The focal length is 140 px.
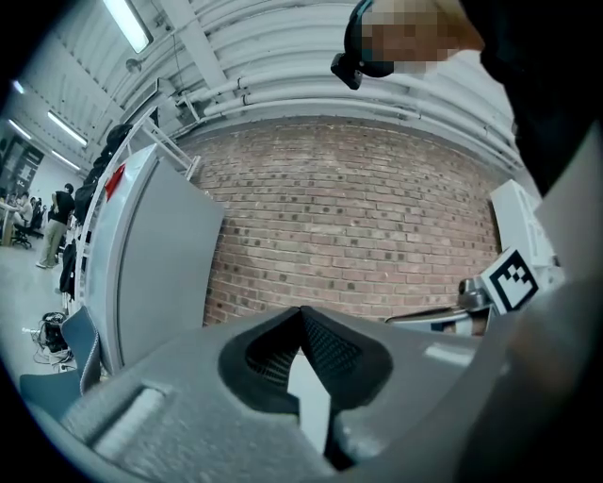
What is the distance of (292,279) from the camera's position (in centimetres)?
73.4

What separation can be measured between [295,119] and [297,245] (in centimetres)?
116.4

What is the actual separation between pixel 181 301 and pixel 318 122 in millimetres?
1578

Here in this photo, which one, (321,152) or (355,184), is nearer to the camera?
(355,184)

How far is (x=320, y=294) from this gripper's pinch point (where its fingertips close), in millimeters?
642

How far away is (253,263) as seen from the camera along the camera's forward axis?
0.78 meters

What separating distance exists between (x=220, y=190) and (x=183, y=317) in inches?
34.24

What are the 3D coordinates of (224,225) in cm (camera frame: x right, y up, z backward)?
(-49.9, 7.4, -87.3)

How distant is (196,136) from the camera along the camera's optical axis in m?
1.27

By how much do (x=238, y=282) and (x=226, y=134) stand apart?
1.42 metres

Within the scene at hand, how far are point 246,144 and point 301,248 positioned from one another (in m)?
1.02

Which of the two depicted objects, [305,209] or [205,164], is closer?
[305,209]

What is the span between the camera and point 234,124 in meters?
1.19

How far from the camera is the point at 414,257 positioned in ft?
2.21

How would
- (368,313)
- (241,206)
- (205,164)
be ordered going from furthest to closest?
(205,164)
(241,206)
(368,313)

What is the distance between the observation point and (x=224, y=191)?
3.117 feet

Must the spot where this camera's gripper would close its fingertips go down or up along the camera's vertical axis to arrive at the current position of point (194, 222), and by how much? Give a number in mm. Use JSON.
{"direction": "up", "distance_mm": 126}

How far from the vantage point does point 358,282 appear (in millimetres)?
686

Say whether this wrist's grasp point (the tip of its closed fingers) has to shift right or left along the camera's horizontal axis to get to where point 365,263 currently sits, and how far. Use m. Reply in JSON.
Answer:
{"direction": "right", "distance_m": 0.337}

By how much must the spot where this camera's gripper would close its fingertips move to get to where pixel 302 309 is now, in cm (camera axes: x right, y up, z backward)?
(-0.6, -0.1, 1.1)

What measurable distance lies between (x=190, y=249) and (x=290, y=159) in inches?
33.31

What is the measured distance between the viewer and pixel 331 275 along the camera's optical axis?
0.71 meters

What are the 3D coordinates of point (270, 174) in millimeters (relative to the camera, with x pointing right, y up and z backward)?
(-202, 432, -927)

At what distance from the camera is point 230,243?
0.83 metres

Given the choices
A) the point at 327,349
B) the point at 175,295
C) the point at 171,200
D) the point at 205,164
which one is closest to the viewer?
the point at 327,349

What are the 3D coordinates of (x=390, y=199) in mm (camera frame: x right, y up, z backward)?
(559, 233, -775)

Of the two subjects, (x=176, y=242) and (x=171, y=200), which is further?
(x=176, y=242)
